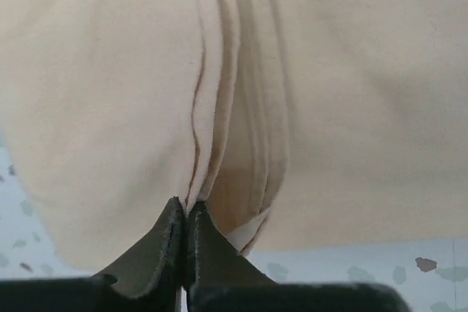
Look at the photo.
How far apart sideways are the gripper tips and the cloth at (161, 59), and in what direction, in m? 0.014m left, approximately.
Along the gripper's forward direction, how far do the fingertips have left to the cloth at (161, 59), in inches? Close to 2.3in.
